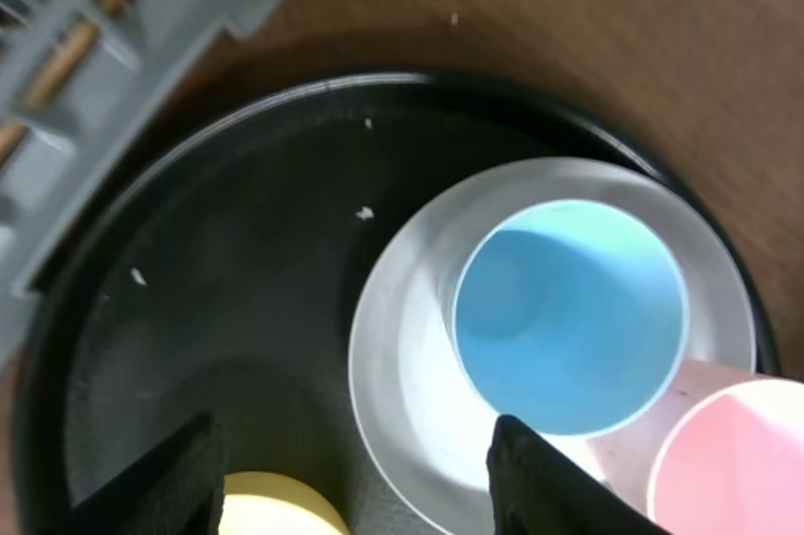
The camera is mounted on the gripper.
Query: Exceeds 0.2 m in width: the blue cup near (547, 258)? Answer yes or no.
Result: No
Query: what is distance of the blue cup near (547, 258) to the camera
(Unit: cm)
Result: Approximately 23.9 cm
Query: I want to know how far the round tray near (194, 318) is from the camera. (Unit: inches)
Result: Approximately 9.8 in
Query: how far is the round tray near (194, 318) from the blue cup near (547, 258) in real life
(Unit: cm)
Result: Approximately 17.3 cm
